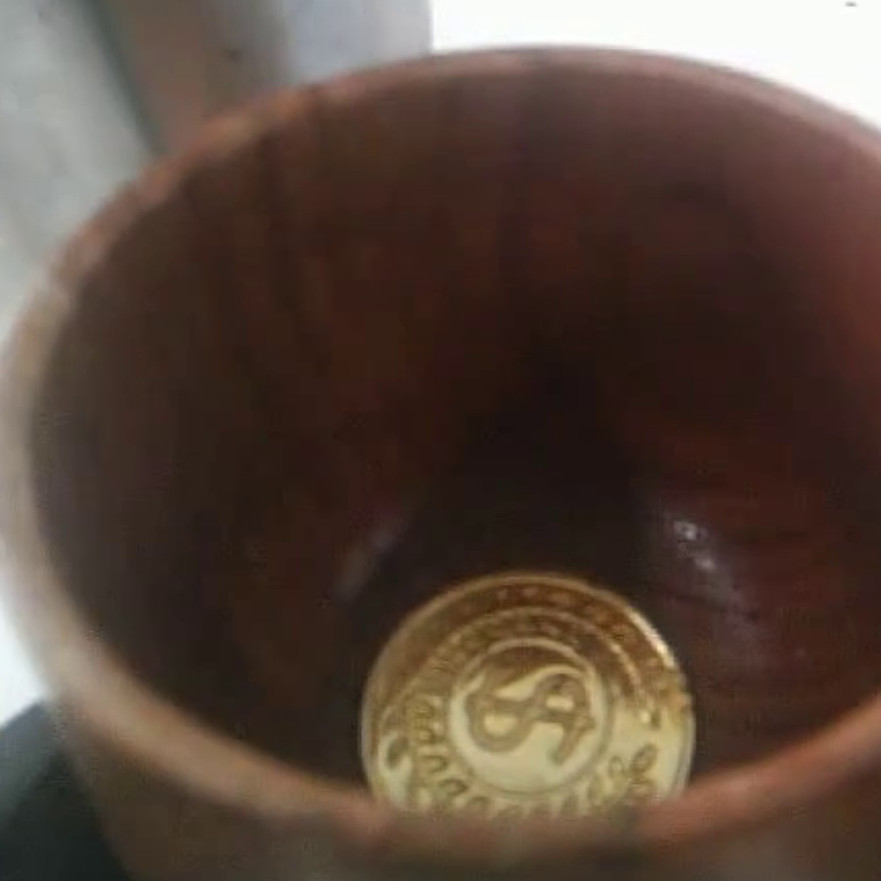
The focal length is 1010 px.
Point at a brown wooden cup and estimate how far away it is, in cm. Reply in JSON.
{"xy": [633, 323], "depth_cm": 11.1}
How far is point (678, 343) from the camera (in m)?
0.110
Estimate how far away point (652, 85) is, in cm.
9.3
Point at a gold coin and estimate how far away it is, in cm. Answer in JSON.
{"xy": [526, 697], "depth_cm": 11.4}
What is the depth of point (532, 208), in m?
0.106
